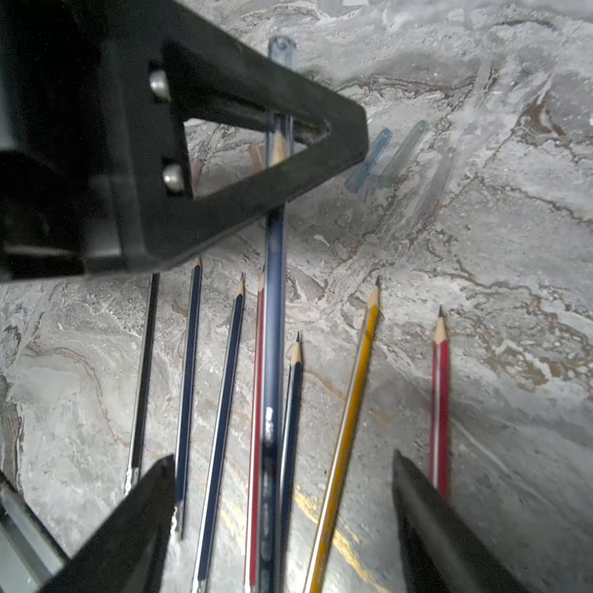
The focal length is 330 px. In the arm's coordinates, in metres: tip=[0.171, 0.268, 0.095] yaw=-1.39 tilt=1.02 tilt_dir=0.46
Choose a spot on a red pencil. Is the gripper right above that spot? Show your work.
Red pencil: pixel (440, 342)
Going straight down, the gripper lands at: (360, 480)
Error right in the image ≈ 0.049 m
Error up in the image ≈ 0.058 m
Image right, in the arm's axes = (cos(yaw), sin(yaw)) = (cos(-1.39), sin(-1.39)) = (0.180, -0.984)
Image up, in the arm's axes = (-sin(yaw), cos(yaw)) = (0.984, 0.180)
Move = error right × image right + error up × image up = 0.049 × (0.180, -0.984) + 0.058 × (0.984, 0.180) = (0.066, -0.038) m
Target = tip + move = (0.171, 0.268) + (0.066, -0.038) = (0.237, 0.230) m
Length of the move = √(0.066² + (-0.038)²) = 0.076 m
Lined up (within 0.02 m)? 0.076 ≥ 0.02, so no
